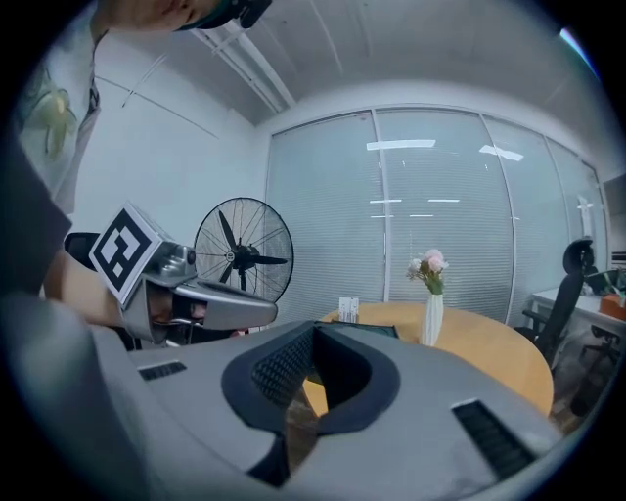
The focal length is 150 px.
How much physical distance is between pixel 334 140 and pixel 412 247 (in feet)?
3.630

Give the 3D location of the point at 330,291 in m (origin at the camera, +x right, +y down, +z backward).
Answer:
(0.126, 0.328, -1.118)

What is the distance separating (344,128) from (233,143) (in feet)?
3.745

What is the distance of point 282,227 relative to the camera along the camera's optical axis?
874 mm

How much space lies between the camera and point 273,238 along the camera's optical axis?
36.27 inches

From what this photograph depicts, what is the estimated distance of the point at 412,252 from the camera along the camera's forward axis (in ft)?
2.974

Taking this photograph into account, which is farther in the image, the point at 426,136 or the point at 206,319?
the point at 426,136

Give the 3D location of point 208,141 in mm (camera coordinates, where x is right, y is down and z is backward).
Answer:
(-975, -1000, -1015)

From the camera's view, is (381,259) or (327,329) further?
(381,259)

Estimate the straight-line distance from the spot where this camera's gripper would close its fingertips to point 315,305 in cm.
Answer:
113.0

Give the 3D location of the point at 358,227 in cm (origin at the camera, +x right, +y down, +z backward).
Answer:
(32.8, -15.9, -105.3)

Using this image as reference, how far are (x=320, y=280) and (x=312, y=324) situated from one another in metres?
1.070

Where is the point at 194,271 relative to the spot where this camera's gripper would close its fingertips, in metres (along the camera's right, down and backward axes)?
(-0.137, -0.026, -0.042)

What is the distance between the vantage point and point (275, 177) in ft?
4.463

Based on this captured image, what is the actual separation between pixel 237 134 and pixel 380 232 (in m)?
1.772

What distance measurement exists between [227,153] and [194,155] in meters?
0.360

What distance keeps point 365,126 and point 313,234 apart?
107.1cm

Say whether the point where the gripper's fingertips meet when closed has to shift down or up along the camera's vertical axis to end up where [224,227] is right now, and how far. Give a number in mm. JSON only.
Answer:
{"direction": "up", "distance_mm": 199}

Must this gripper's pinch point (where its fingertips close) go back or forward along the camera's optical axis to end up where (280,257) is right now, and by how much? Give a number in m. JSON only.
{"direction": "forward", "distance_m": 0.779}

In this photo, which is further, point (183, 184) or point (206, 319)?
point (183, 184)

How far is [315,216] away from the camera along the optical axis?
3.892 ft

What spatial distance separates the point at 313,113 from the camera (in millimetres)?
1217

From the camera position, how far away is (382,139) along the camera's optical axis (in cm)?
98.5

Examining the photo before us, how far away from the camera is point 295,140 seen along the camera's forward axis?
129.0 centimetres

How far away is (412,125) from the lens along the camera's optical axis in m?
0.891
